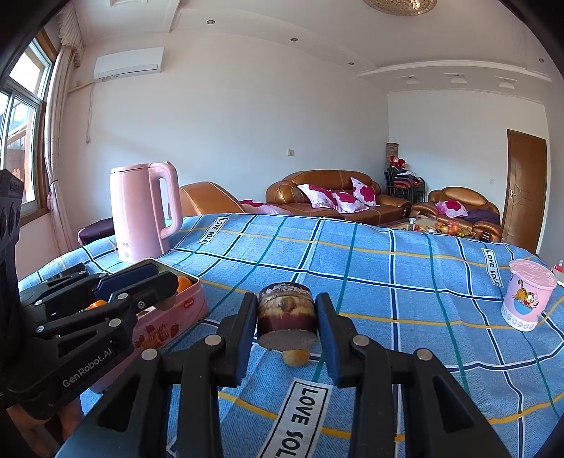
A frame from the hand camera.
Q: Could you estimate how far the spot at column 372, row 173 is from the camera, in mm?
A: 3724 mm.
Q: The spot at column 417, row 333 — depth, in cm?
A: 20.5 cm.
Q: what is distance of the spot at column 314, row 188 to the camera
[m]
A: 2.424 m.
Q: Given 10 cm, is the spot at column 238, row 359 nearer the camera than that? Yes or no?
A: Yes.
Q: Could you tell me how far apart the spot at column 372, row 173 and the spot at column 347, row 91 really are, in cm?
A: 161.6 cm.
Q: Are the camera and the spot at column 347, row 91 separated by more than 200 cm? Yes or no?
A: Yes.
